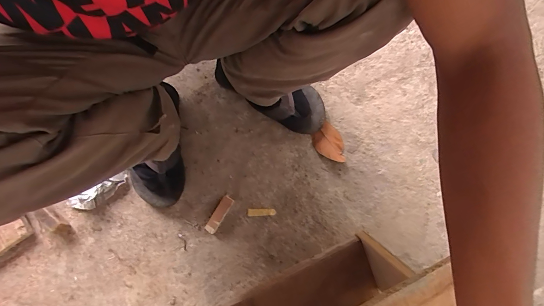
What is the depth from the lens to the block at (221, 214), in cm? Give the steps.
Opposite edges: (230, 196), (208, 232)
Physical span across the view ≈ 8.7 cm
Span in pixels = sqrt((230 - 208)^2 + (232 - 196)^2) = 42 px
Focal length ≈ 290 px
Distance from the camera = focal length * physical span / span in pixels = 290 * 8.7 / 42 = 60.1 cm
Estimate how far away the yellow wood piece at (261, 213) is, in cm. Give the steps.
Opposite edges: (247, 212), (276, 212)
Physical span across the view ≈ 6.2 cm
Span in pixels = 276 - 247 = 29 px
Distance from the camera = focal length * physical span / span in pixels = 290 * 6.2 / 29 = 62.0 cm
